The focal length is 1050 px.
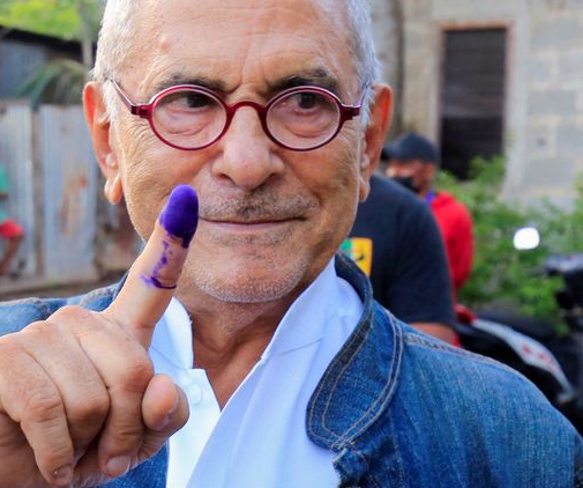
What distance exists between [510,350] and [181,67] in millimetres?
4574

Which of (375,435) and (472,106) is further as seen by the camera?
(472,106)

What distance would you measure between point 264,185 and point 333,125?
157 mm

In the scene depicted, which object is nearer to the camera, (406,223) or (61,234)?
(406,223)

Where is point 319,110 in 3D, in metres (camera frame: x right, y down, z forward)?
(0.04, -0.21, 1.64)

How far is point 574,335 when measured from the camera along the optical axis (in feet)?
21.5

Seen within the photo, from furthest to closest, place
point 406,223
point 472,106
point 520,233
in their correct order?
1. point 472,106
2. point 520,233
3. point 406,223

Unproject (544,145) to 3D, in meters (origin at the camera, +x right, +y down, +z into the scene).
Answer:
(2.20, -0.86, 9.26)

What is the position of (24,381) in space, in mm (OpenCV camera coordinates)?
(-287, 147, 1113)

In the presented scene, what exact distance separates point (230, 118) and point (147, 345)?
1.74 feet

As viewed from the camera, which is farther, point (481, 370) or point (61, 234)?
point (61, 234)

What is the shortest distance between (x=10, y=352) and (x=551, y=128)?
28.0 feet

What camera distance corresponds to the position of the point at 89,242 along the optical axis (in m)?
12.7

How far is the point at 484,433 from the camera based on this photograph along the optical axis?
5.56ft

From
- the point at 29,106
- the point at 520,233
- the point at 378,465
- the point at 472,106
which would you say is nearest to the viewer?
the point at 378,465

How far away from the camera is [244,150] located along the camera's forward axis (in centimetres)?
156

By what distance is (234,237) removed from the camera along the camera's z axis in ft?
5.25

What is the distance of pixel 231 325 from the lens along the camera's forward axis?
1700 millimetres

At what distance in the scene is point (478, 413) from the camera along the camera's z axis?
5.61ft

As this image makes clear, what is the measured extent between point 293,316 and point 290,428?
0.18m

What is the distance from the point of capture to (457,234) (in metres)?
5.86

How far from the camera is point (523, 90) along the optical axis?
937 cm

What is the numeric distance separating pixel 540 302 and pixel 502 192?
271 cm
